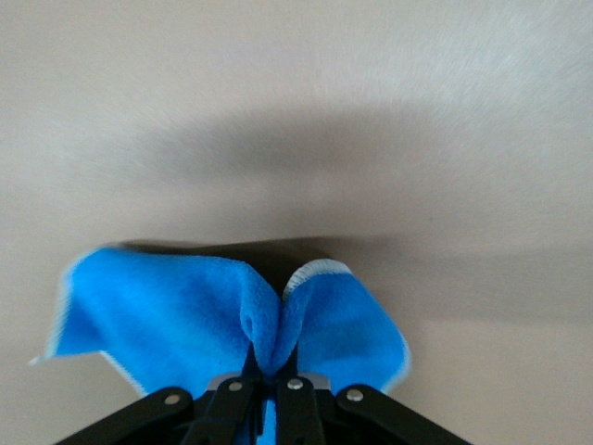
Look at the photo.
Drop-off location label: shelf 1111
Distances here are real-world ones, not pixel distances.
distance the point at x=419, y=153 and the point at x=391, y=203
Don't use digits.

twenty-seven millimetres

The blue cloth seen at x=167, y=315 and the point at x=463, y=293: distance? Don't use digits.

one hundred fifty-five millimetres

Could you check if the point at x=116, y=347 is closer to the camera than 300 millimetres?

yep

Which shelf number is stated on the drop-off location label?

Shelf 1111

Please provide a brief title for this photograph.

Gripper Holding a Folded Cloth

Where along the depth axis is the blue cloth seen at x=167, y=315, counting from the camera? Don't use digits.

one hundred ninety-one millimetres

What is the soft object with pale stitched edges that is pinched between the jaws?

It is a piece of cloth, such as a small towel.

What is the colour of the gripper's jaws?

Black

